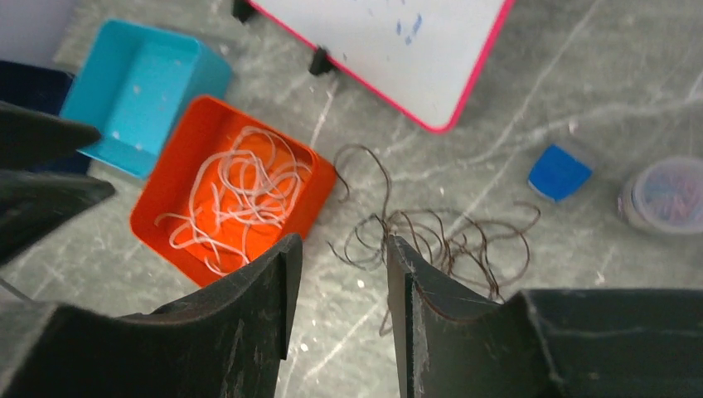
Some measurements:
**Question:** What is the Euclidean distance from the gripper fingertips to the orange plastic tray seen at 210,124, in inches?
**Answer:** The gap is 14.7 inches.

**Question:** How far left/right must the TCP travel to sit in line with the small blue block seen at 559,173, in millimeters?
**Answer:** My estimate is 192 millimeters right.

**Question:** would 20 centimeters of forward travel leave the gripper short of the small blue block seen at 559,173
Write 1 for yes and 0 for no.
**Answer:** 0

